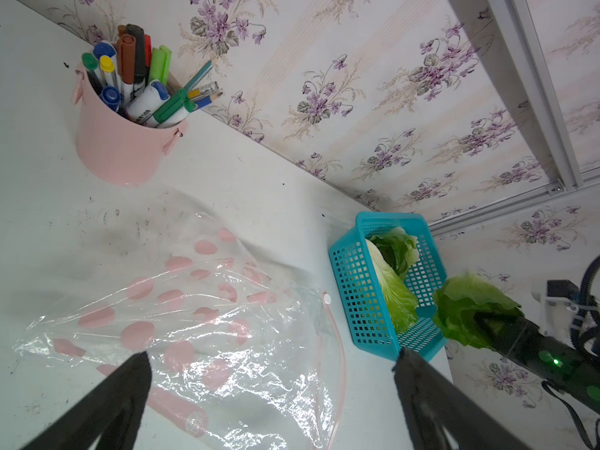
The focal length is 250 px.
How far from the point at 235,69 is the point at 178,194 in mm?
212

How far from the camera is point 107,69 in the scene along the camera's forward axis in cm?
19.4

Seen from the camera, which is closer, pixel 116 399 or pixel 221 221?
pixel 116 399

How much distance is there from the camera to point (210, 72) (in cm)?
39.4

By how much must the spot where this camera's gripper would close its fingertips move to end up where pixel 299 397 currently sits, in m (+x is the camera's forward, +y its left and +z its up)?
(0.178, -0.007, -0.123)

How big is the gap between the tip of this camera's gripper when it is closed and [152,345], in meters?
0.175

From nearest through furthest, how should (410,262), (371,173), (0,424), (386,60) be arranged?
(0,424) → (386,60) → (410,262) → (371,173)

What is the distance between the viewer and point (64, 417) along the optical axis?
60 mm

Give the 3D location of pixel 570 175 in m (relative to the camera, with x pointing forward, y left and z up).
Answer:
(0.671, -0.640, 0.112)

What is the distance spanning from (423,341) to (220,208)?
465 millimetres

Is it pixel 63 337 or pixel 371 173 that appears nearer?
pixel 63 337

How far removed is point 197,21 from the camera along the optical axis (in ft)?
1.090

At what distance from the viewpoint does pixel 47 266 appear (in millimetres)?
225

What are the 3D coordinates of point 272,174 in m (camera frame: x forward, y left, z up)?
(0.502, 0.057, 0.094)

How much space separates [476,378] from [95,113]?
103.1 centimetres

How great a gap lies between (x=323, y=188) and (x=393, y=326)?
310 millimetres

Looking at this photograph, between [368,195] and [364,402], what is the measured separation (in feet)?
1.584

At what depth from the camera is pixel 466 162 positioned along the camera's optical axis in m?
0.674

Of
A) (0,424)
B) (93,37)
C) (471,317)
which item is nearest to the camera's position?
(0,424)

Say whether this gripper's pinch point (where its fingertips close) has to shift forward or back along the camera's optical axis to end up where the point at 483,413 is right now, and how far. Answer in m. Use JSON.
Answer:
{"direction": "back", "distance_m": 0.024}

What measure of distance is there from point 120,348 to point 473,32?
59.2cm

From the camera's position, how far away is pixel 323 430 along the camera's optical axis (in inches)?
10.91

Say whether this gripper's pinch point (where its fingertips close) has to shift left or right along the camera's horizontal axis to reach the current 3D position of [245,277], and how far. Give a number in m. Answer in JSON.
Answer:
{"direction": "left", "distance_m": 0.053}

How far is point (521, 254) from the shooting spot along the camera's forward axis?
31.01 inches

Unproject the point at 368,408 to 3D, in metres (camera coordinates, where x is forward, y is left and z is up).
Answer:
(0.480, -0.122, -0.314)

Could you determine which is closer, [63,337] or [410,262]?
[63,337]

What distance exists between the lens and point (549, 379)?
0.399m
